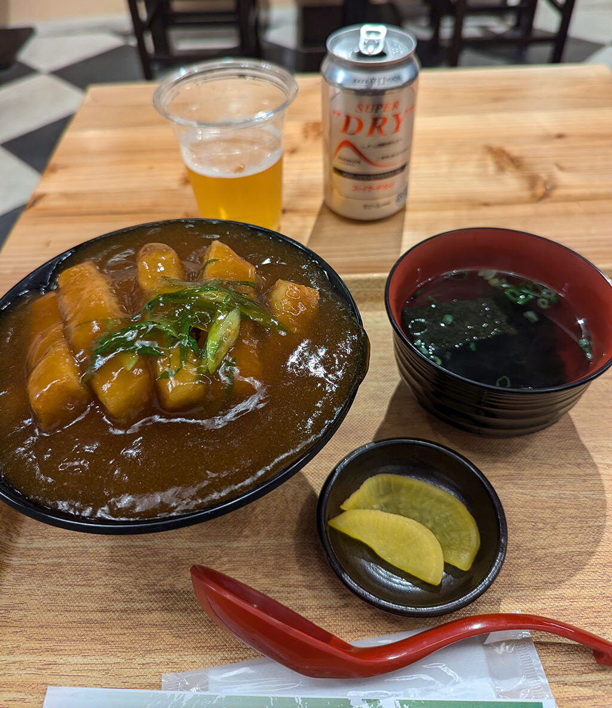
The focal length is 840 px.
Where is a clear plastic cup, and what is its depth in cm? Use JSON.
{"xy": [230, 135], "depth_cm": 57.2}
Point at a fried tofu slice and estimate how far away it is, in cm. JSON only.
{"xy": [187, 374], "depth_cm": 39.7}
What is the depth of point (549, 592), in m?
0.417
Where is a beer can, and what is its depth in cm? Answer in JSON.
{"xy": [367, 119], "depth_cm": 54.9}
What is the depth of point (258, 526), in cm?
44.5
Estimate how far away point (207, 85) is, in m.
0.614
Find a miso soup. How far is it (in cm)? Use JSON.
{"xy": [498, 329], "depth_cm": 47.1}
